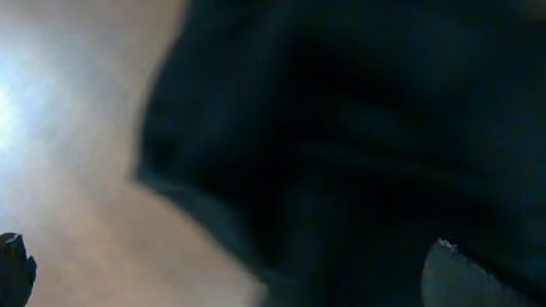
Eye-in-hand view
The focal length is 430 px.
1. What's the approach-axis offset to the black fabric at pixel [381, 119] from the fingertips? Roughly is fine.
~14 centimeters.
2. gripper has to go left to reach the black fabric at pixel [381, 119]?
Nope.
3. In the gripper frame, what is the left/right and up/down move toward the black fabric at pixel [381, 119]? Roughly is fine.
Right: 9 centimeters and down: 4 centimeters.
